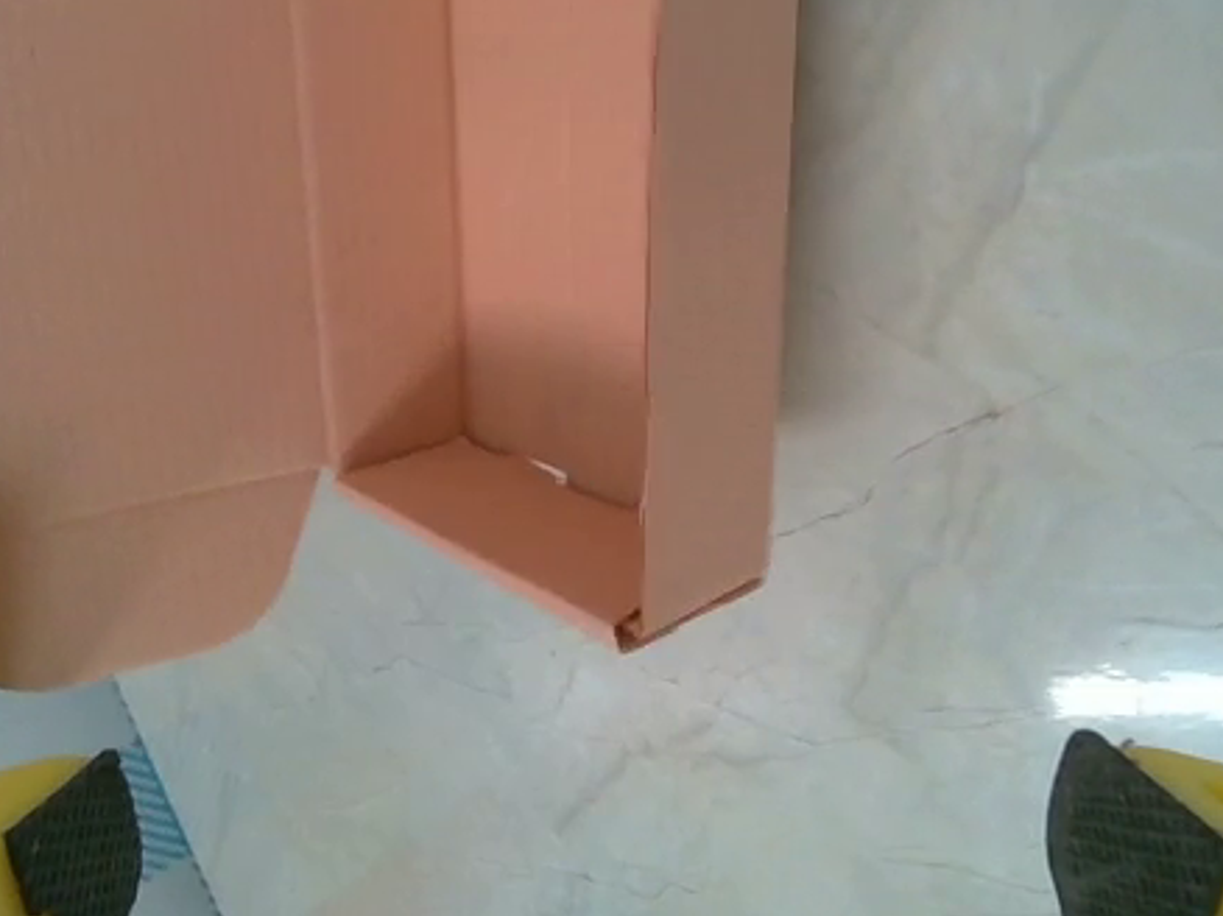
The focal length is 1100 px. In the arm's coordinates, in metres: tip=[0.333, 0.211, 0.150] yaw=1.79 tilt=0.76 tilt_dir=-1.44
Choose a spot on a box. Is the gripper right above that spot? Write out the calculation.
Box: at (537, 141)
Spot straight below the gripper: (1155, 365)
Offset right in the image ≈ -0.126 m
Offset up in the image ≈ 0.027 m
Image right, in the arm's axes = (cos(yaw), sin(yaw)) = (cos(1.79), sin(1.79)) = (-0.217, 0.976)
Image up, in the arm's axes = (-sin(yaw), cos(yaw)) = (-0.976, -0.217)
Move = offset right * image right + offset up * image up = -0.126 * (-0.217, 0.976) + 0.027 * (-0.976, -0.217) = (0.001, -0.129) m
Target = tip + move = (0.333, 0.211) + (0.001, -0.129) = (0.334, 0.082) m
Distance to move = sqrt(0.001^2 + (-0.129)^2) = 0.129 m
Lined up (within 0.02 m)? 0.129 >= 0.02, so no
